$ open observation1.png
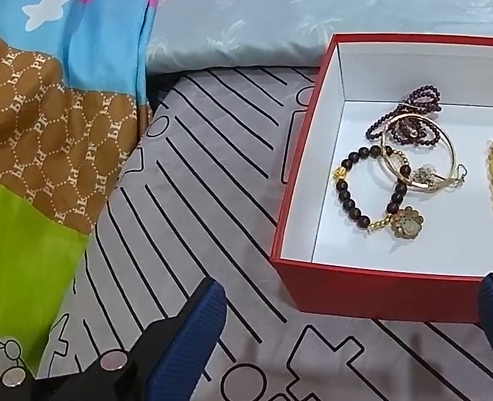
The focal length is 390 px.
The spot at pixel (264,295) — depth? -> around 228 mm
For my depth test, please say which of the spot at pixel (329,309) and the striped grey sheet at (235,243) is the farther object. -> the striped grey sheet at (235,243)
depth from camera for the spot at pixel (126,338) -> around 235 mm
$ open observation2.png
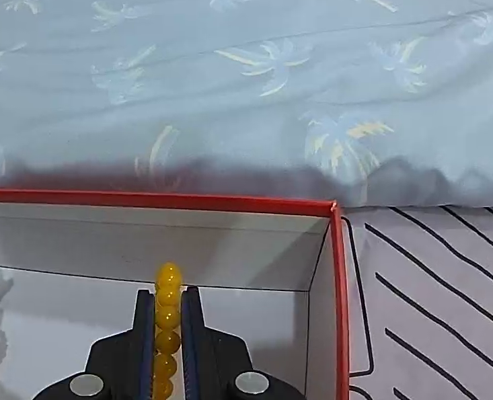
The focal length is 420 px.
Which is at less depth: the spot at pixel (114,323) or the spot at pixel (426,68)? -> the spot at pixel (114,323)
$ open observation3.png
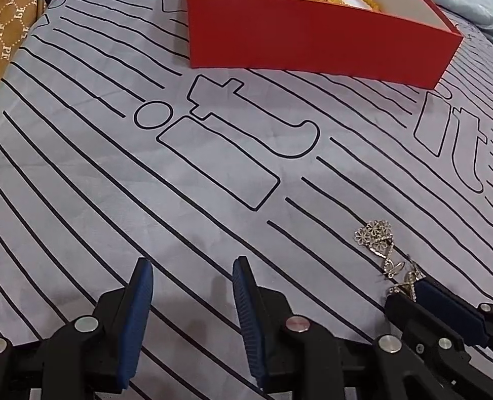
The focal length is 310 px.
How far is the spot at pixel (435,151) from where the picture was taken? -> around 212 mm
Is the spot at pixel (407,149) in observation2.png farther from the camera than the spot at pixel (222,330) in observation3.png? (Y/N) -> Y
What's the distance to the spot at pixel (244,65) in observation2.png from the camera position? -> around 217 mm
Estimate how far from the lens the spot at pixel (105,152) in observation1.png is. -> around 371 mm
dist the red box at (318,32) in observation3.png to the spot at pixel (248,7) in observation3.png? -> around 53 mm
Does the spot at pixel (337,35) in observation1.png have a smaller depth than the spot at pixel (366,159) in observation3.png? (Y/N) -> N
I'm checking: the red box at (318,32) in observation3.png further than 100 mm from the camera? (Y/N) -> Y
